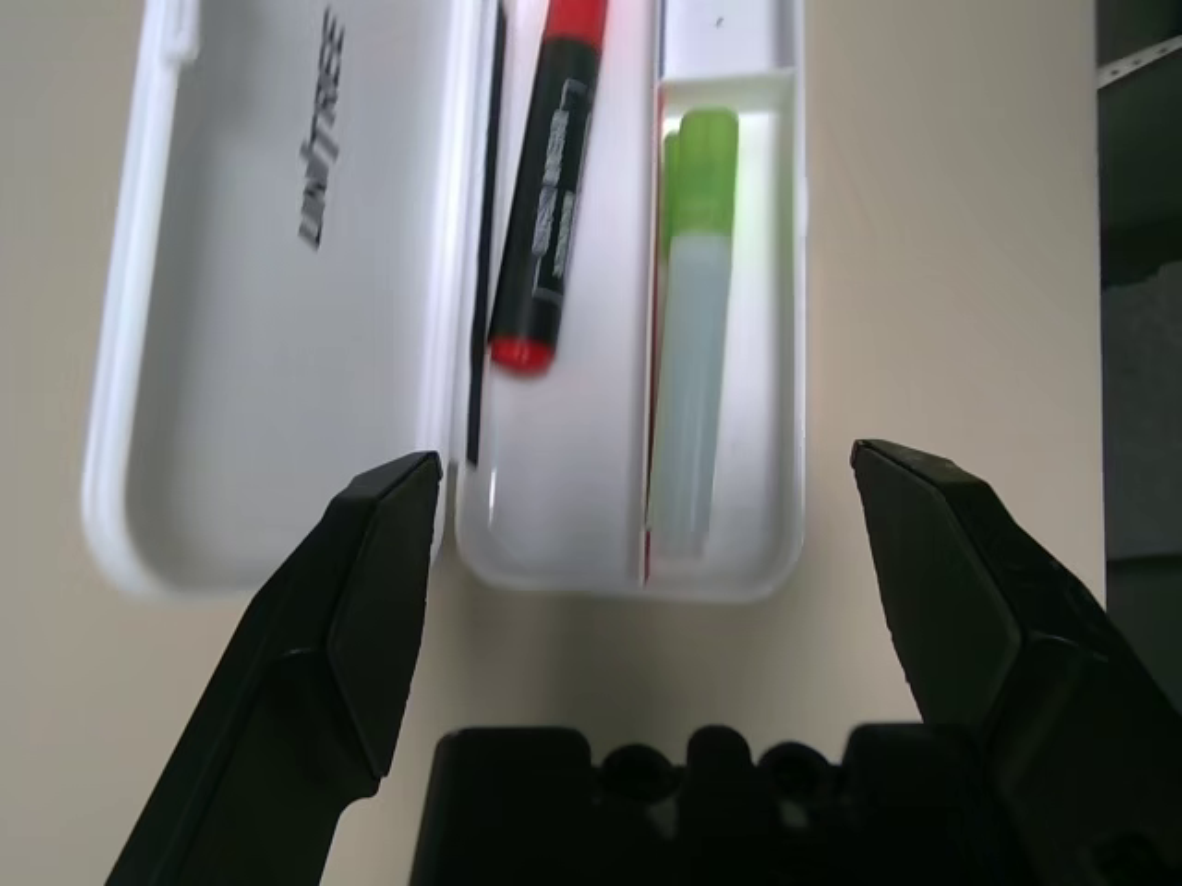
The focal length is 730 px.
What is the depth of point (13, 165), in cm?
23.4
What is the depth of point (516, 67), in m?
0.21
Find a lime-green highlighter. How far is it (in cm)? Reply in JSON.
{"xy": [699, 183], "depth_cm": 17.9}
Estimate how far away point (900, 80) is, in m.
0.20
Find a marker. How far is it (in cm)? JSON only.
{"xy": [530, 287], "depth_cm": 18.5}
